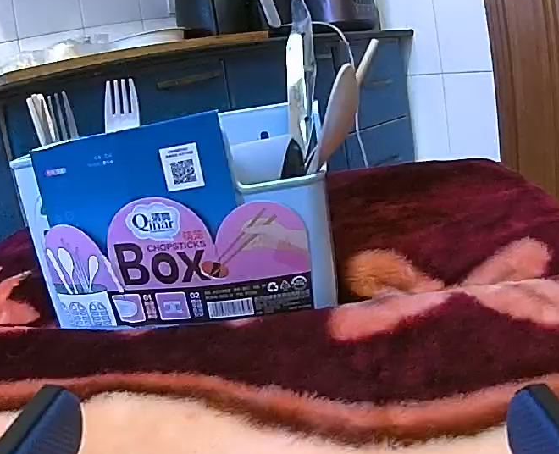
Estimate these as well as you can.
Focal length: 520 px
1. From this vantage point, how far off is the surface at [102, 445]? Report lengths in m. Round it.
0.20 m.
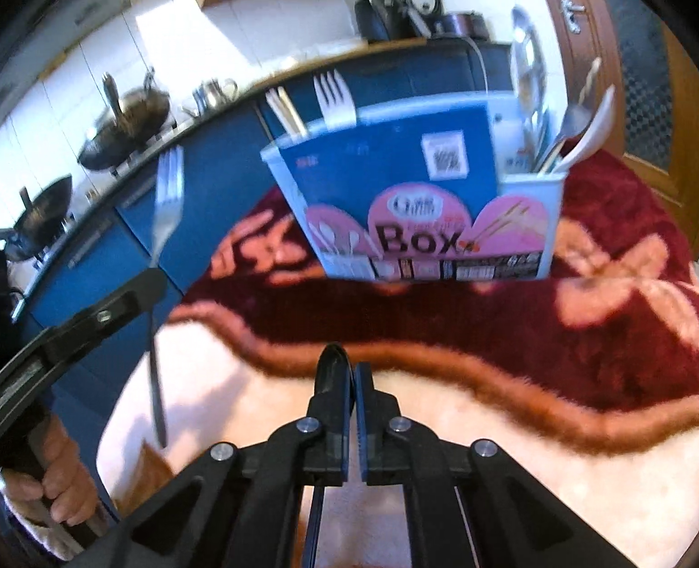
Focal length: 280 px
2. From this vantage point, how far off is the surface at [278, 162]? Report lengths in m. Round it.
0.17 m.
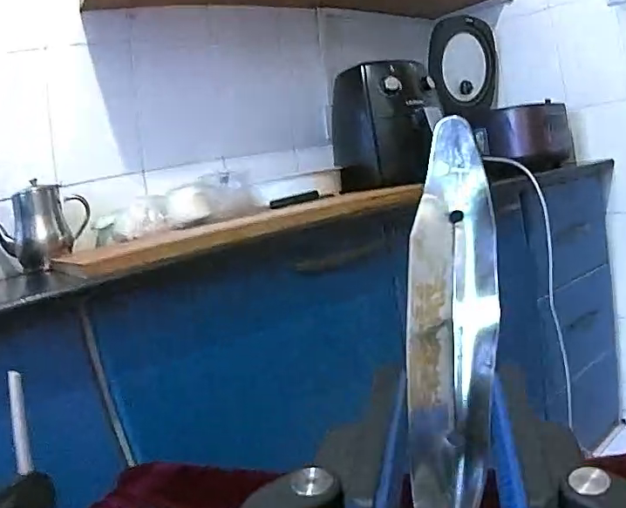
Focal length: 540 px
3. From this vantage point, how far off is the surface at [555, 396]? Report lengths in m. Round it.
1.13 m.
